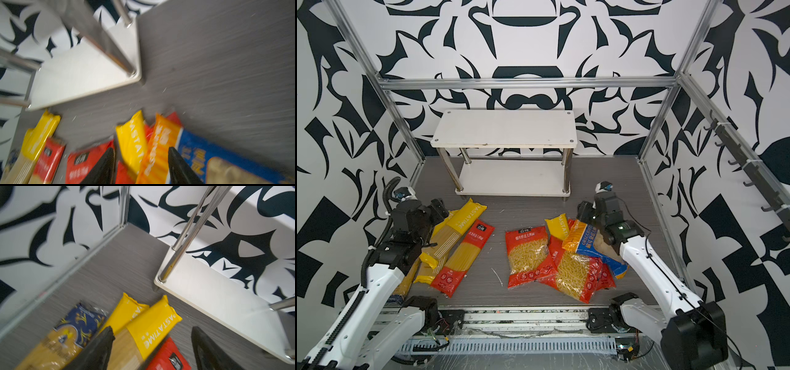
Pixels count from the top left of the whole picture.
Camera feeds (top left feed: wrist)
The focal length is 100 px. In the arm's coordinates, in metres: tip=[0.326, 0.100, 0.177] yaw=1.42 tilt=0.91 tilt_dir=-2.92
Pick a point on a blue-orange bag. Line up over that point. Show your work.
Blue-orange bag: pixel (159, 151)
Spot straight below the gripper: (173, 142)
Error right in the image ≈ -0.014 m
Error up in the image ≈ -0.012 m
Image right, in the arm's axes = (cos(yaw), sin(yaw)) = (cos(1.42), sin(1.42)) = (0.150, 0.989)
Image up, in the arm's axes = (-sin(yaw), cos(yaw)) = (-0.989, 0.150)
Move = error right × image right + error up × image up = -0.014 × (0.150, 0.989) + (-0.012) × (-0.989, 0.150) = (0.010, -0.016) m
Target = tip + move = (0.326, 0.100) + (0.010, -0.016) = (0.336, 0.084) m
Length of the move = √(0.010² + (-0.016)²) = 0.019 m
Lined up already (within 0.02 m)? 0.019 < 0.02, so yes
